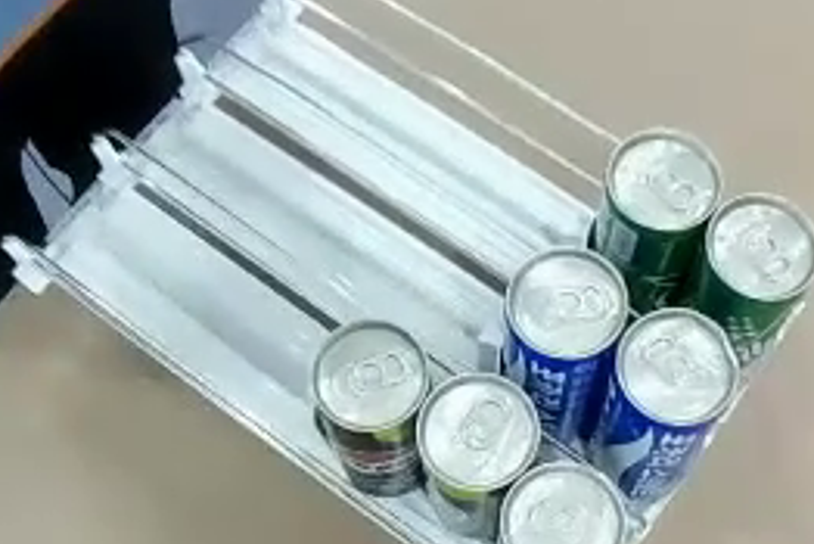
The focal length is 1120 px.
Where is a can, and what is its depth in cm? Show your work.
Pixel: (573, 371)
Opposite edges: (506, 326), (610, 357)
Size in pixels = sqrt((610 - 506)^2 + (357 - 326)^2) = 109 px
Physical size: about 4.5 cm
Distance from the camera = focal length * physical size / size in pixels = 1120 * 4.5 / 109 = 46.2 cm
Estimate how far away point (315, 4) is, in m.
0.671
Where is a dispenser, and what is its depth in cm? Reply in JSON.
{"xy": [271, 191], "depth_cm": 63.2}
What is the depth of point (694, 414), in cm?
45.0
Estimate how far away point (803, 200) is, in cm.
63.0
